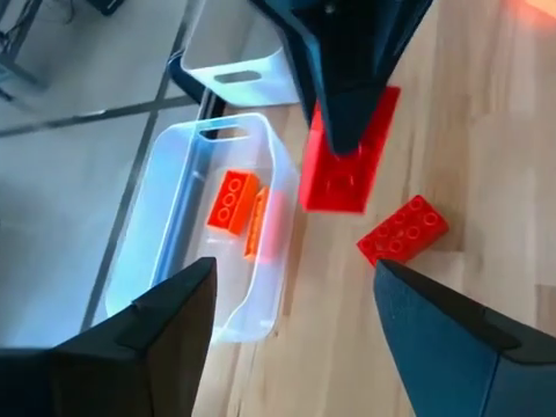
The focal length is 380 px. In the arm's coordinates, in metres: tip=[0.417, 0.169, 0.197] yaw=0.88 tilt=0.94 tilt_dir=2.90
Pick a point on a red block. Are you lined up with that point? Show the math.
Red block: at (416, 226)
Going straight down, the gripper lands at: (431, 348)
Offset right in the picture ≈ 0.008 m (as if seen from straight overhead; perspective puts the point's pixel left of the landing spot)
Offset up in the picture ≈ 0.086 m
Picture right, in the arm's axes = (cos(yaw), sin(yaw)) = (cos(0.88), sin(0.88)) = (0.637, 0.771)
Picture up, in the arm's axes = (-sin(yaw), cos(yaw)) = (-0.771, 0.637)
Move = offset right × picture right + offset up × picture up = 0.008 × (0.637, 0.771) + 0.086 × (-0.771, 0.637) = (-0.061, 0.061) m
Target = tip + move = (0.417, 0.169) + (-0.061, 0.061) = (0.356, 0.230) m
Length of the move = √((-0.061)² + 0.061²) = 0.086 m
Lined up (within 0.02 m)? 0.086 ≥ 0.02, so no
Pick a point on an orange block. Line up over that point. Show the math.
Orange block: at (235, 197)
Going straight down, the gripper lands at: (431, 348)
Offset right in the picture ≈ -0.155 m
Offset up in the picture ≈ 0.152 m
Picture right, in the arm's axes = (cos(yaw), sin(yaw)) = (cos(0.88), sin(0.88)) = (0.637, 0.771)
Picture up, in the arm's axes = (-sin(yaw), cos(yaw)) = (-0.771, 0.637)
Move = offset right × picture right + offset up × picture up = -0.155 × (0.637, 0.771) + 0.152 × (-0.771, 0.637) = (-0.216, -0.023) m
Target = tip + move = (0.417, 0.169) + (-0.216, -0.023) = (0.201, 0.146) m
Length of the move = √((-0.216)² + (-0.023)²) = 0.217 m
Lined up already (within 0.02 m)? 0.217 ≥ 0.02, so no
